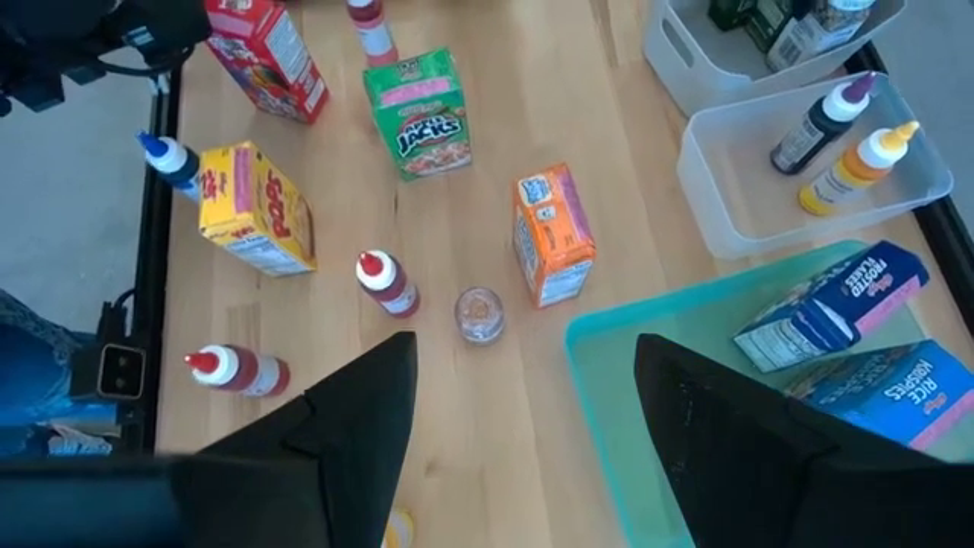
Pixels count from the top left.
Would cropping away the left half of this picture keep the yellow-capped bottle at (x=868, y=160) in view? yes
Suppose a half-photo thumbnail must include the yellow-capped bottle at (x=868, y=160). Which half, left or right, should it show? right
